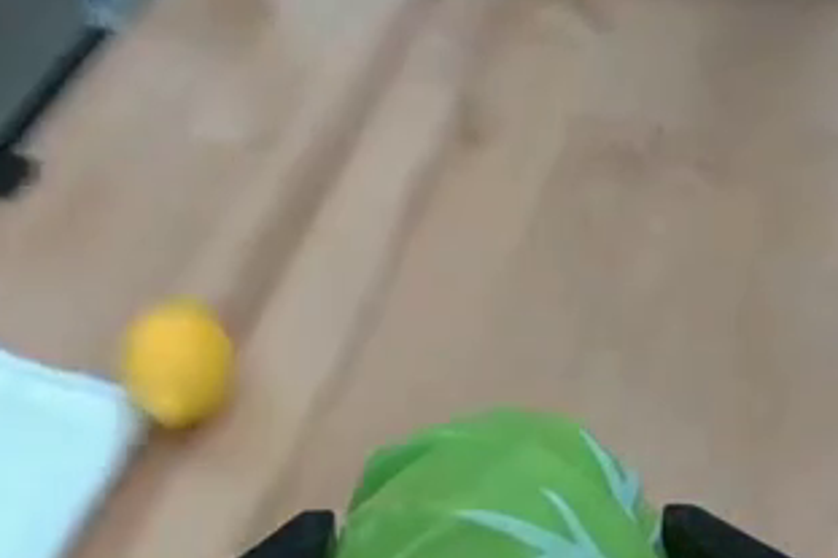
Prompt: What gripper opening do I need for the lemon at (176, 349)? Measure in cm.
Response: approx. 4.2 centimeters

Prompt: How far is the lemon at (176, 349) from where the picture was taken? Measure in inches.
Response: approx. 12.8 inches

